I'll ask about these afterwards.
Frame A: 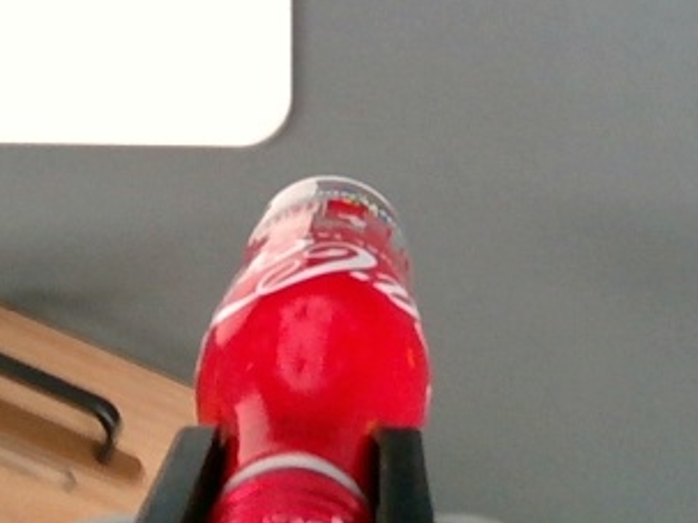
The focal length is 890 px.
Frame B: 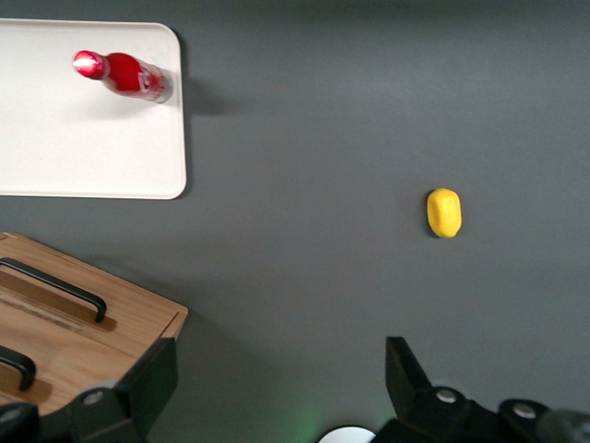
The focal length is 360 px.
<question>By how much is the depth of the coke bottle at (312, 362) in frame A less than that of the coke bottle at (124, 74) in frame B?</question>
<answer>10 inches.</answer>
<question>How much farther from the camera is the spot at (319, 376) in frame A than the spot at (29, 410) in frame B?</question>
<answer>3 inches.</answer>
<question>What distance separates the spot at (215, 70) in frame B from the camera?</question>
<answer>~22 inches.</answer>
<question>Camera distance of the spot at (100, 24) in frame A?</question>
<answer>~22 inches.</answer>
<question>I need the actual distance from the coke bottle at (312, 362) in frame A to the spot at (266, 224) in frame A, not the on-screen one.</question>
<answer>~4 inches.</answer>
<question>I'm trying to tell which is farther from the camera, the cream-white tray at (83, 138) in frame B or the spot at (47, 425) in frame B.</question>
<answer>The cream-white tray at (83, 138) in frame B.</answer>
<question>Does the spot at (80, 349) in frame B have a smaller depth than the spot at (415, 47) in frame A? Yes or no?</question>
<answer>Yes.</answer>
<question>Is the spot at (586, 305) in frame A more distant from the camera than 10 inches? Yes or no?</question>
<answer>Yes.</answer>
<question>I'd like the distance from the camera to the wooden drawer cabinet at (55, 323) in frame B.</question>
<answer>~18 inches.</answer>
